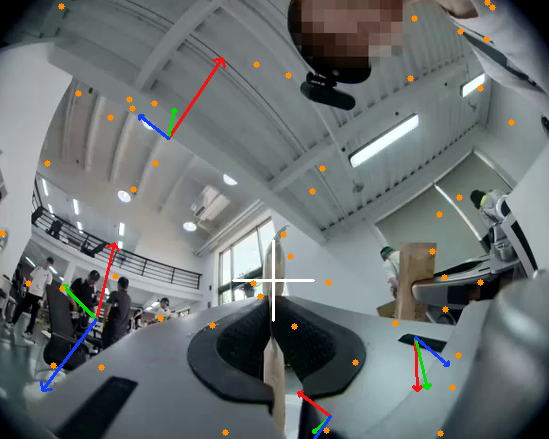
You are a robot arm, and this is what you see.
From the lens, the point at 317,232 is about 2.8 metres away.
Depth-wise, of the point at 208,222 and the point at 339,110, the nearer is the point at 339,110.
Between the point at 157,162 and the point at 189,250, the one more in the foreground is the point at 157,162.
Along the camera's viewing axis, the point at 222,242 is 5.5 metres out.
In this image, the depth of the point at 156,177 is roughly 4.2 metres.
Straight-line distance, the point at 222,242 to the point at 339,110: 5.5 metres.
